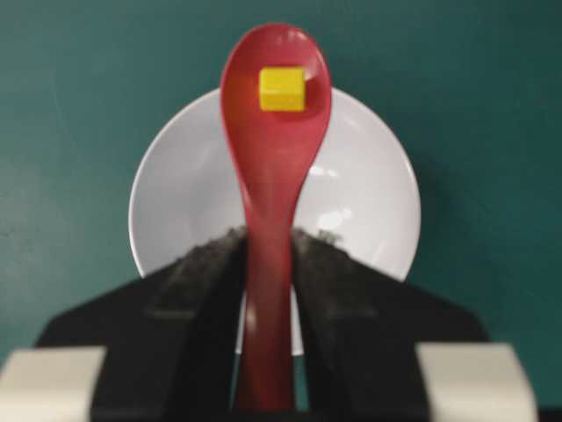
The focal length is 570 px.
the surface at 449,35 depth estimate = 39.2 cm
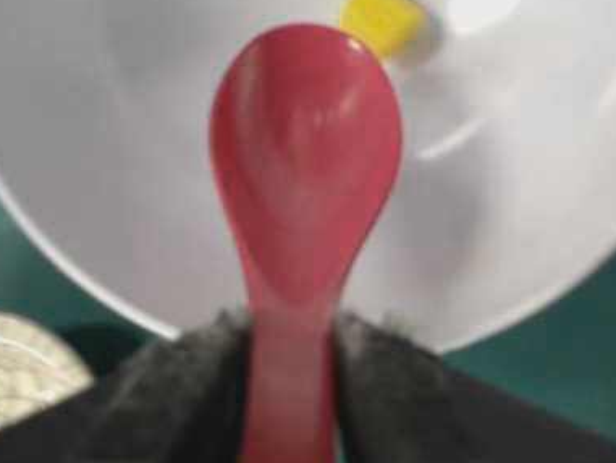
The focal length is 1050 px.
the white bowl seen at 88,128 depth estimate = 22.3 cm
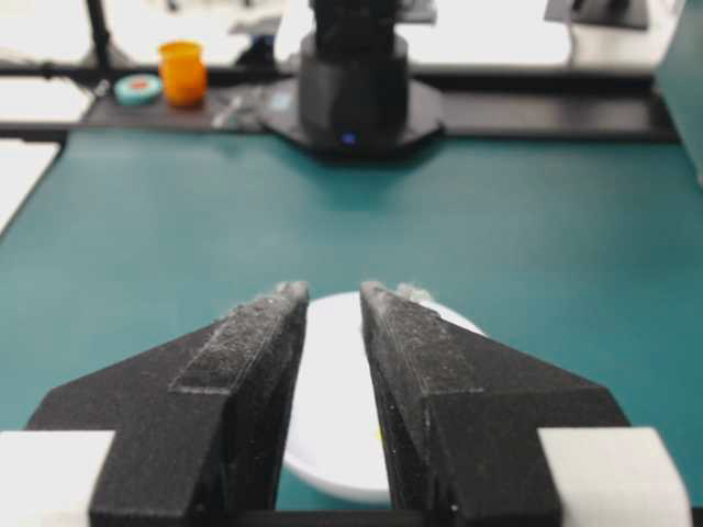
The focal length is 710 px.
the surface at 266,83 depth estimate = 87.8 cm
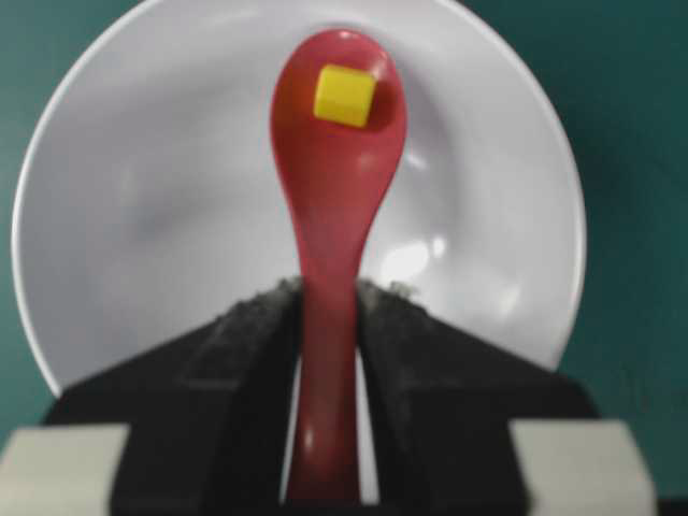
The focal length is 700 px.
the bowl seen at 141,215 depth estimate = 22.0 cm
